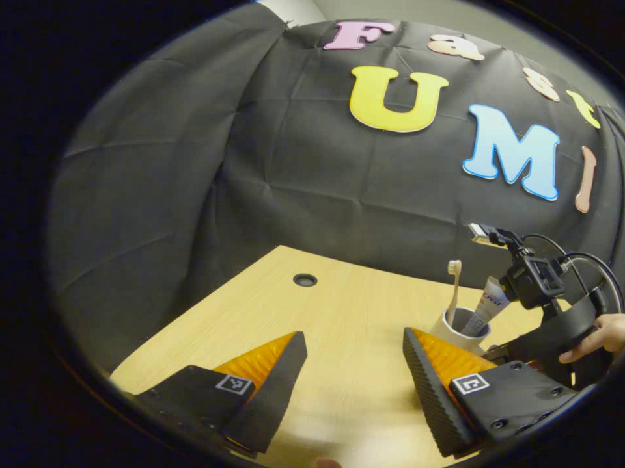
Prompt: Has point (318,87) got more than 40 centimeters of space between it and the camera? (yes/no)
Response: yes

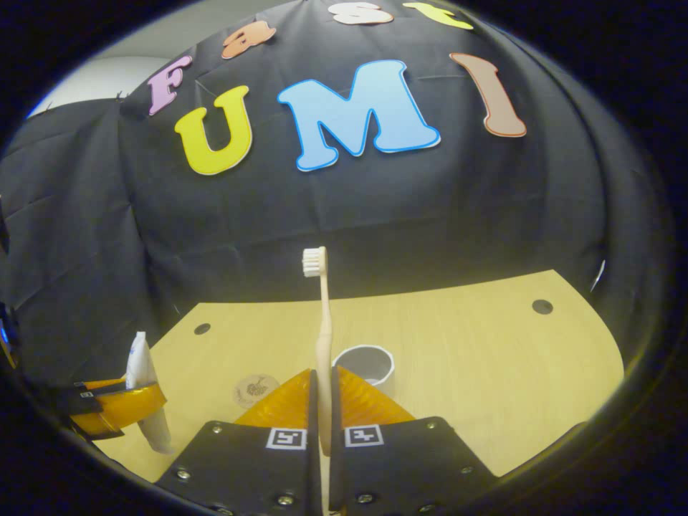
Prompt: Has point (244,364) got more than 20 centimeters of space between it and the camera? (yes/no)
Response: yes

